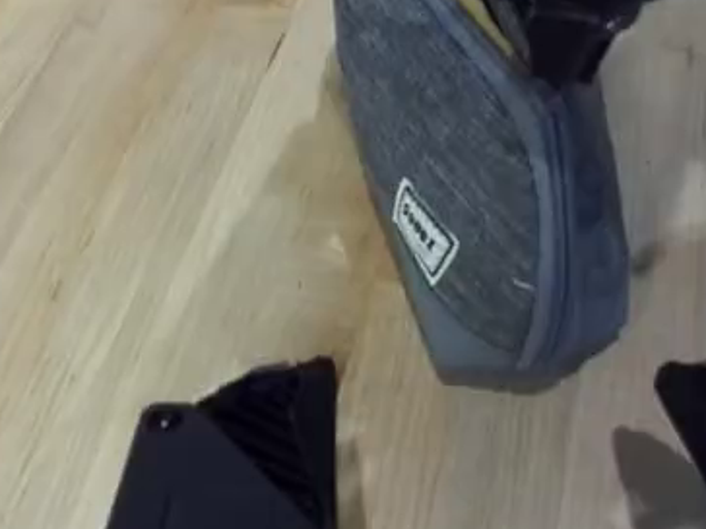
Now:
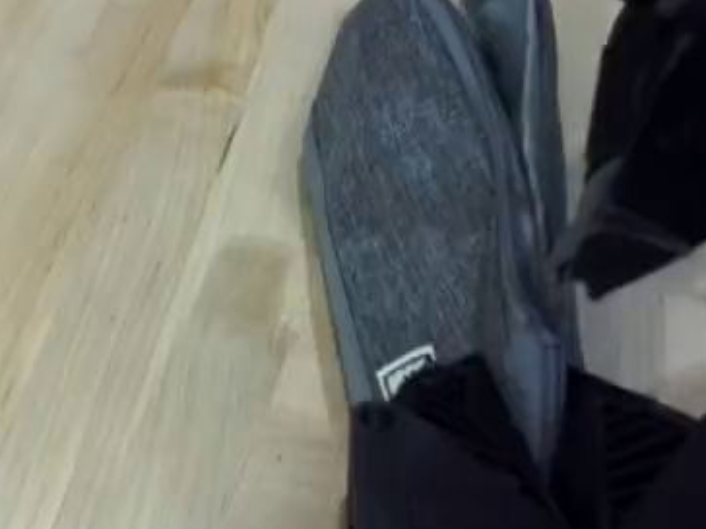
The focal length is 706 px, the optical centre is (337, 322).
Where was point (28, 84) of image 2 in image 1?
[118, 8]
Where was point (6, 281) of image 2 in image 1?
[93, 157]
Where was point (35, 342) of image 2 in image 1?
[113, 201]
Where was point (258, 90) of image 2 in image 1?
[306, 3]
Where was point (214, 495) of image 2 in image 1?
[244, 312]
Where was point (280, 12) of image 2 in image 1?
out of view
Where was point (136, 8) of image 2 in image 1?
out of view
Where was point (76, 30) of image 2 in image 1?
out of view
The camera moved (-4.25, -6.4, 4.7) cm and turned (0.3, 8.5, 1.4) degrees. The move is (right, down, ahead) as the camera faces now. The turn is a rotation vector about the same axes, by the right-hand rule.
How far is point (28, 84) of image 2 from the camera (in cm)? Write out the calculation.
Same point in image 1: (118, 8)
Lens distortion: small
Without the rotation = (118, 8) rotated by (-0.3, -8.5, -1.4) degrees = (-11, 1)
Shift in y = 1 − 84 = -83 px
Pixels from centre = 1 − 322 = -321 px
Depth = (focal length × move down − pixels from centre × move ahead) ÷ shift = (706 × (-6.4) − (-321) × 4.7) ÷ (-83) = (-4518.4 − (-1508.7)) ÷ (-83) = -3009.7 ÷ (-83) = 36.3 cm
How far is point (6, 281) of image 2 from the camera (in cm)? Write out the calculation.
Same point in image 1: (93, 157)
Lens distortion: small
Without the rotation = (93, 157) rotated by (-0.3, -8.5, -1.4) degrees = (-35, 158)
Shift in y = 158 − 281 = -123 px
Pixels from centre = 158 − 322 = -164 px
Depth = (focal length × move down − pixels from centre × move ahead) ÷ shift = (706 × (-6.4) − (-164) × 4.7) ÷ (-123) = (-4518.4 − (-770.8)) ÷ (-123) = -3747.6 ÷ (-123) = 30.5 cm
